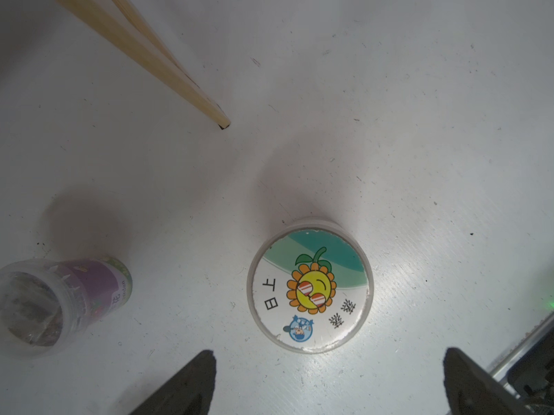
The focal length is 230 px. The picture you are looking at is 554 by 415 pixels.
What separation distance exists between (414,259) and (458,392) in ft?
0.558

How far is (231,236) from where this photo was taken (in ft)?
0.792

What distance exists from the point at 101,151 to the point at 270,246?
0.202 m

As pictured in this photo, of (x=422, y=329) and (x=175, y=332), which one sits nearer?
(x=422, y=329)

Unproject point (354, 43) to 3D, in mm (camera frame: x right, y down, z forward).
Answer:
(74, -143, 216)

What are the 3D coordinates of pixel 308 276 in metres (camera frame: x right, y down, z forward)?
(0.022, 0.044, 0.151)

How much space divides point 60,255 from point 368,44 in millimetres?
355

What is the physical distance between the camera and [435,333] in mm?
213

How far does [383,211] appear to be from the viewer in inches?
8.56

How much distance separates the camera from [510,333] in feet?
0.659

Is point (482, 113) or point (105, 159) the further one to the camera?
point (105, 159)

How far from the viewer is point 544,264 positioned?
193 millimetres

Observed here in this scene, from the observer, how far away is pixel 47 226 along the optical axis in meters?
0.267

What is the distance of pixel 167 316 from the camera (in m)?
0.254

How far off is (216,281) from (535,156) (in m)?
0.339

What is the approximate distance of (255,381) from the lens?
0.244m

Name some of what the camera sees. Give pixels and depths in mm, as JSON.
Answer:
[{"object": "small purple-labelled jar", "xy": [52, 304], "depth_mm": 199}]
